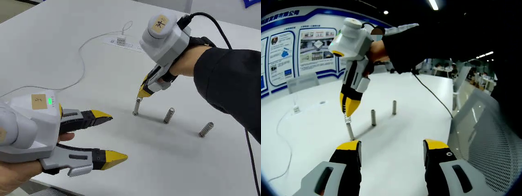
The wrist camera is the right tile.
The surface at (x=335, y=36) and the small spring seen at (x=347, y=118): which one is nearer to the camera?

Should be the small spring seen at (x=347, y=118).

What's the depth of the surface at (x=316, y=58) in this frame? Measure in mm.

I'd say 1495 mm.

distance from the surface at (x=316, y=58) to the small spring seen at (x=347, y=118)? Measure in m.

Approximately 2.156 m.

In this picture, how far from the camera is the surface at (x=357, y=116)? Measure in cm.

I'd say 35.9 cm.

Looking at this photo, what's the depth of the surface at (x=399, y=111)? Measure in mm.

Roughly 409 mm from the viewpoint.

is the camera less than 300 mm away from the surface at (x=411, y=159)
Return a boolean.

True

